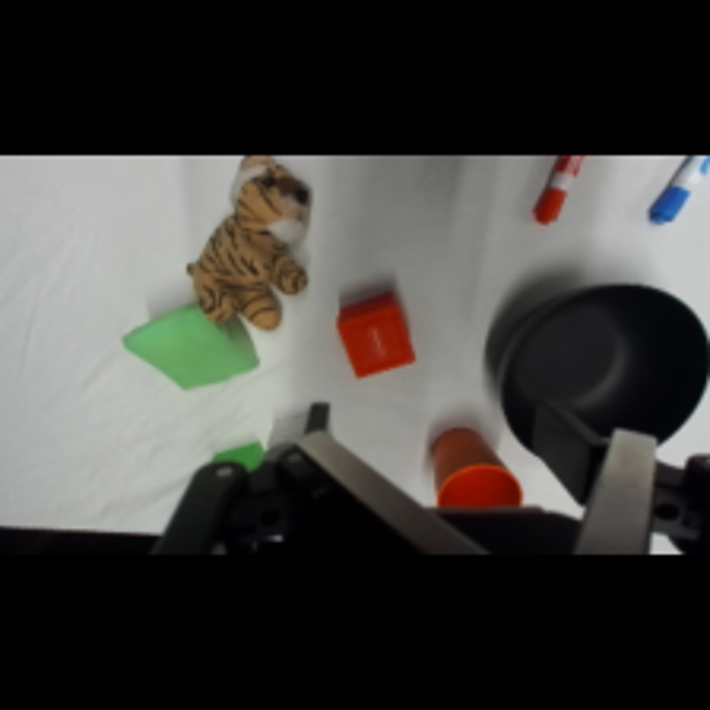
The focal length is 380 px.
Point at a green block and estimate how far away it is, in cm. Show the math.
Position in the image: (191, 347)
Edge pixels: (152, 364), (246, 326)
Span in pixels = √((246 − 152)² + (364 − 326)²) = 101 px
Actual span ≈ 9.1 cm
Depth = focal length × actual span ÷ span in pixels = 380 × 9.1 ÷ 101 = 34.2 cm
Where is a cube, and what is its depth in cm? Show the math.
Position in the image: (375, 337)
Edge pixels: (344, 341), (408, 323)
Span in pixels = √((408 − 344)² + (341 − 323)²) = 66 px
Actual span ≈ 5.8 cm
Depth = focal length × actual span ÷ span in pixels = 380 × 5.8 ÷ 66 = 33.4 cm
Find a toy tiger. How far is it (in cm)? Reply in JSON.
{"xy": [255, 248], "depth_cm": 30.5}
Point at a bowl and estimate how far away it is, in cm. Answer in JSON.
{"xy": [603, 372], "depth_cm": 39.1}
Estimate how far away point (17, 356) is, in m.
0.405
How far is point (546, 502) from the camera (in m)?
0.455
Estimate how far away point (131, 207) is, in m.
0.353
